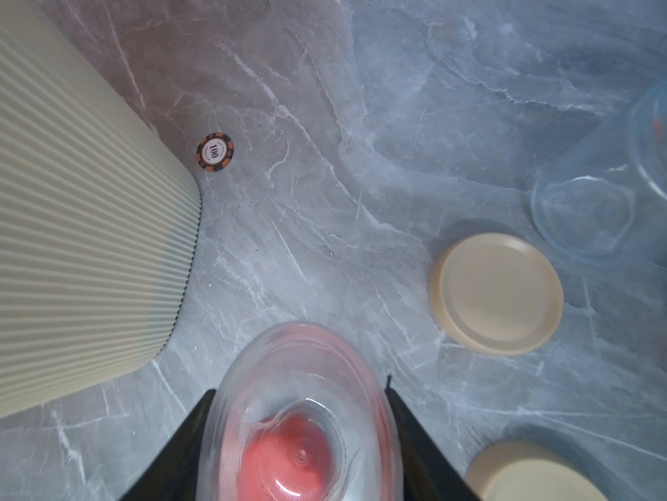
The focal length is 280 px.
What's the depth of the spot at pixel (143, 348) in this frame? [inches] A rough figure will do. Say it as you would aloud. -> eight inches
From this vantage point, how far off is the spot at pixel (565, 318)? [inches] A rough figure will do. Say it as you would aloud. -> nine inches
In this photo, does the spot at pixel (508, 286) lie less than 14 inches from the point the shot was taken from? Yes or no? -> yes
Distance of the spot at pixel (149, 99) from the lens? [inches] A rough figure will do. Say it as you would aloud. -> twelve inches
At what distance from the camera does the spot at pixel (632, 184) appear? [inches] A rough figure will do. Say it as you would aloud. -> ten inches
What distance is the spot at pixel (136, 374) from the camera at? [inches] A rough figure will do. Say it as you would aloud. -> nine inches
